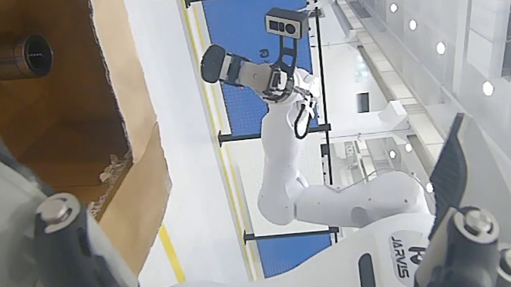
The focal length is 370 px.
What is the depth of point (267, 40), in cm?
325.4
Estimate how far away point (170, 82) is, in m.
2.72
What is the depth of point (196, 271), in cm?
282.4
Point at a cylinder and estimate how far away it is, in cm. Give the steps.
Location: (18, 56)
Edge pixels: (9, 34), (10, 79)
Size in the image = sqrt((10 - 9)^2 + (79 - 34)^2) = 45 px
Physical size: about 5.0 cm
Depth = focal length * physical size / size in the image = 370 * 5.0 / 45 = 41.1 cm
